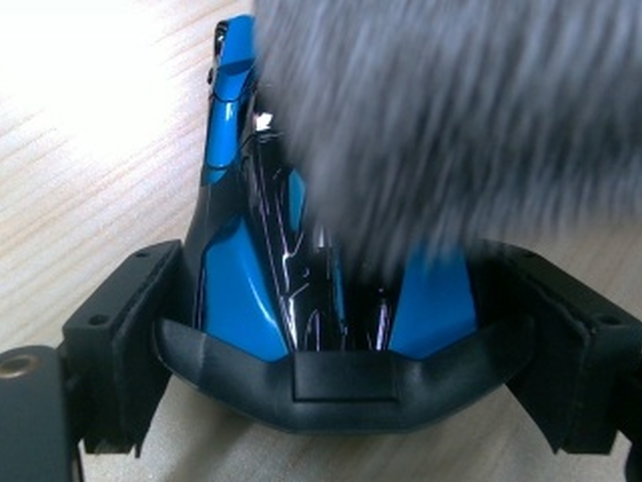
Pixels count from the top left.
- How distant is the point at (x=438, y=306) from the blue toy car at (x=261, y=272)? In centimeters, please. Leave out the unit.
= 3.2
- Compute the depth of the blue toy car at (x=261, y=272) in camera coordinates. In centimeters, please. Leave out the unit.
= 8.0
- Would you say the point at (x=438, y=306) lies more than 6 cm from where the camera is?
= Yes
